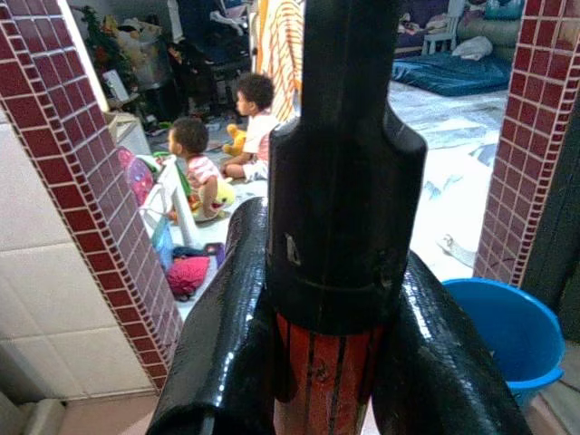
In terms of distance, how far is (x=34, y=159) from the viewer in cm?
60.4

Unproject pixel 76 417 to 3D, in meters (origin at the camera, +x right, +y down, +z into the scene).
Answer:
(-0.548, 0.513, 0.936)

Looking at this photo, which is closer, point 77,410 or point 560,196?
point 560,196

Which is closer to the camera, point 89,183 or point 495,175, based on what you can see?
point 89,183

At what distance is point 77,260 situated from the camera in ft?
2.35

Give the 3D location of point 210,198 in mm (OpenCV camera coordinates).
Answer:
(-346, -75, 1574)

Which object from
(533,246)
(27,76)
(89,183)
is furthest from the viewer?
(533,246)

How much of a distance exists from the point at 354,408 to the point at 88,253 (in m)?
0.76

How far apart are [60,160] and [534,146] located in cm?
88.5

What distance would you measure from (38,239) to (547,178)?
0.99 metres

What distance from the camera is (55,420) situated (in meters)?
0.91

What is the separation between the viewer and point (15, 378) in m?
0.91

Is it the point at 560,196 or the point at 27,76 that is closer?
the point at 27,76

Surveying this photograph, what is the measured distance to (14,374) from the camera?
90.6 centimetres

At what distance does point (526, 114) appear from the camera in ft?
2.46

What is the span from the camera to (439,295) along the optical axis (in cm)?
6.1

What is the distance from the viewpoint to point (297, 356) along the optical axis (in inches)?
2.55

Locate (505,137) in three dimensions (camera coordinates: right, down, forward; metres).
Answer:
(0.485, -0.180, 0.830)

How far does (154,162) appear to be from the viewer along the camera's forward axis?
1206 millimetres

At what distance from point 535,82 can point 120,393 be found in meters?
1.20

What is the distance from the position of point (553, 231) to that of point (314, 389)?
91.6 centimetres

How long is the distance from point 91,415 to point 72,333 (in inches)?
10.34

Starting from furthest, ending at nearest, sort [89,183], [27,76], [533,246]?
1. [533,246]
2. [89,183]
3. [27,76]
